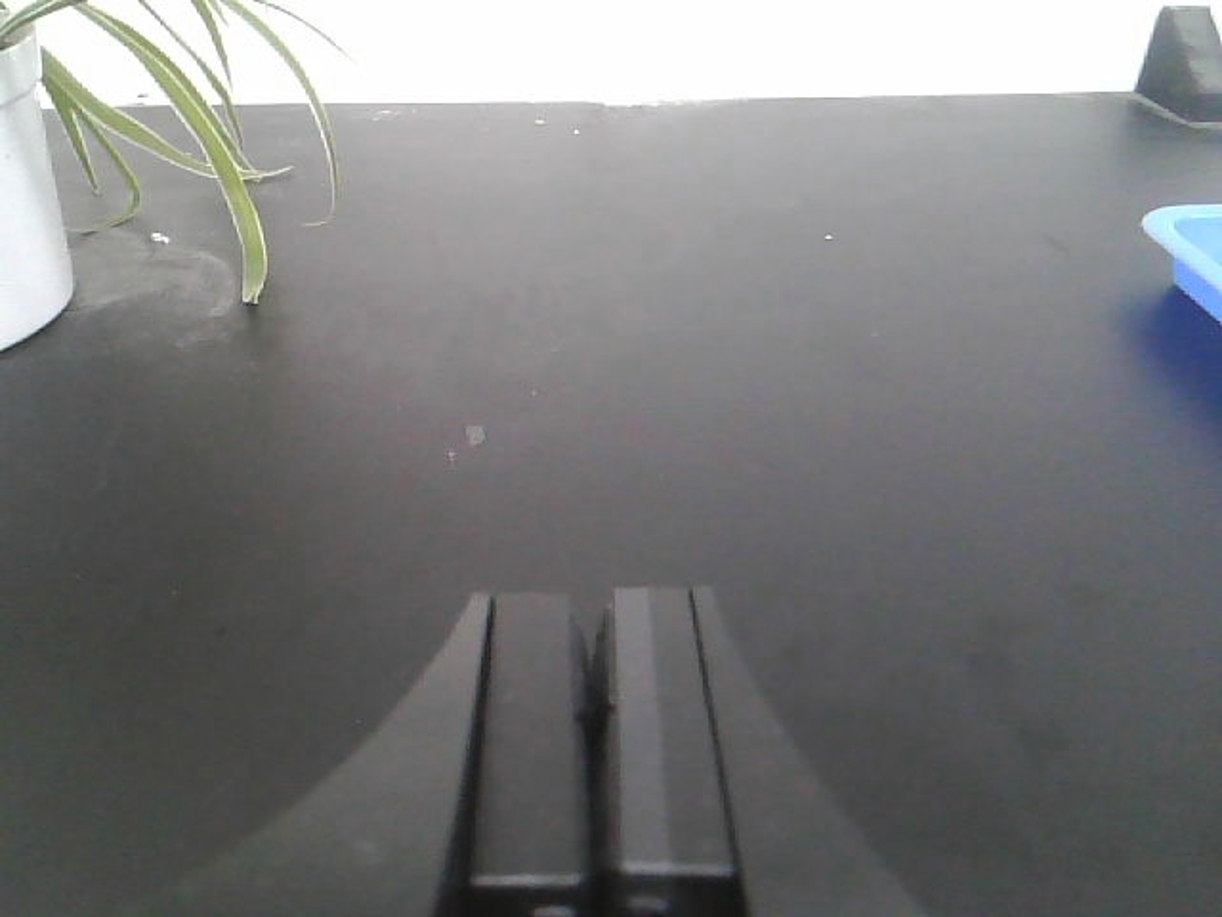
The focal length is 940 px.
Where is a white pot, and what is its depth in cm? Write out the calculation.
Pixel: (35, 268)
Edge pixels: (36, 44), (36, 331)
Size in the image = 331 − 44 = 287 px
True size ≈ 13.4 cm
Depth = focal length × true size ÷ size in the image = 940 × 13.4 ÷ 287 = 43.9 cm
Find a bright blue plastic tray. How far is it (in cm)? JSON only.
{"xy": [1186, 230], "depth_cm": 50.8}
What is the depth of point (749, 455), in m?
0.383
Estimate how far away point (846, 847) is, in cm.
7.5
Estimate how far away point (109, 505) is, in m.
0.360
